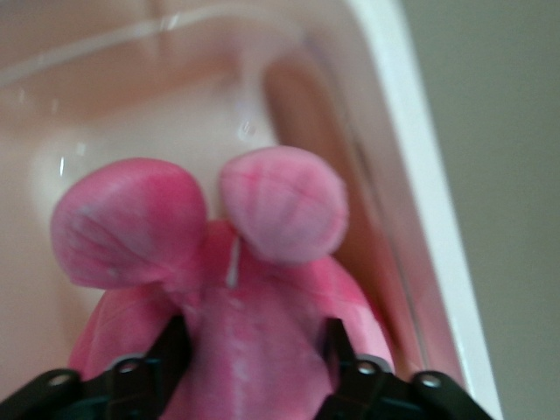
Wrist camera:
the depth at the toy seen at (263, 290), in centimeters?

Approximately 15.4 centimeters

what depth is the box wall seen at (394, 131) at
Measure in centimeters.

Approximately 24.2 centimeters

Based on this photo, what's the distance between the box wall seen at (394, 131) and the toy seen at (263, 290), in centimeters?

Approximately 15.6 centimeters

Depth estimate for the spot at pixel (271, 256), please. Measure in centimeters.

Approximately 15.0 centimeters

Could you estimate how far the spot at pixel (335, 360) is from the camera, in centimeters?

Approximately 12.3 centimeters

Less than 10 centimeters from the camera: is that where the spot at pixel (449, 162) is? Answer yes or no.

No

